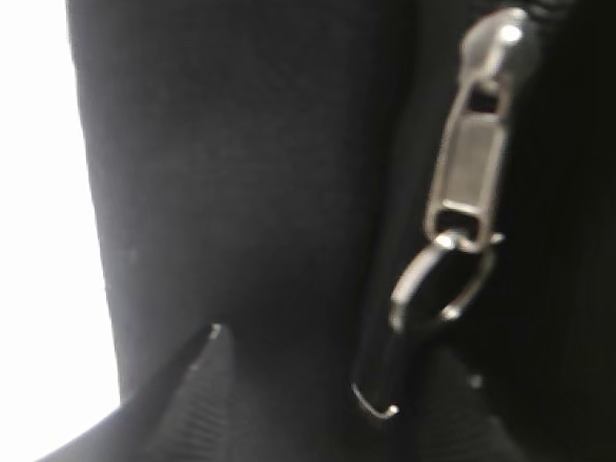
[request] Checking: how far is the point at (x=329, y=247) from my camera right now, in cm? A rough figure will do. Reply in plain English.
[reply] Looking through the camera, the point at (x=329, y=247) is about 12 cm away.
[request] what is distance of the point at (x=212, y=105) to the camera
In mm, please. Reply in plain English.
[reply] The z-distance from the camera to the point at (x=212, y=105) is 111 mm.
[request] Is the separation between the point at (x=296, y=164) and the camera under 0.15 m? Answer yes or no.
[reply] yes
